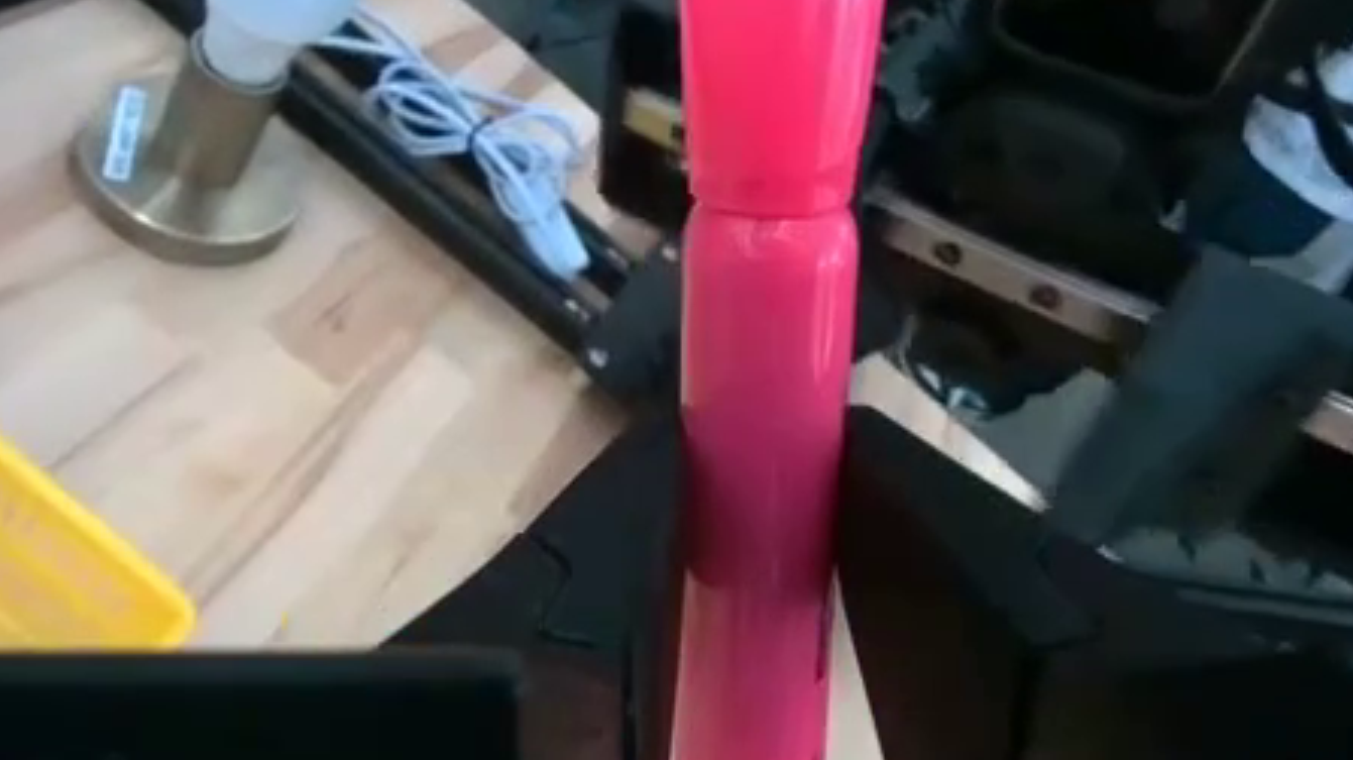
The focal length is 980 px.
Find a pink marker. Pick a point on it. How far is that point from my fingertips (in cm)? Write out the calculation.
Where the fingertips would meet: pixel (767, 458), depth ~ 11.0 cm
Pink marker: pixel (758, 310), depth ~ 9.0 cm
Ahead = object depth - fingertip depth = 9.0 - 11.0 = -2.0 cm
Right of the fingertips ~ -0.3 cm
Down from the fingertips ~ -1.7 cm
Distance = sqrt(ahead**2 + right**2 + down**2) = sqrt((-2.0)**2 + (-0.3)**2 + (-1.7)**2) = 2.6 cm
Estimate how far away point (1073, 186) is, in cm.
18.0
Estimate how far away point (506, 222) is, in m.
0.523
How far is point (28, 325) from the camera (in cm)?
36.6
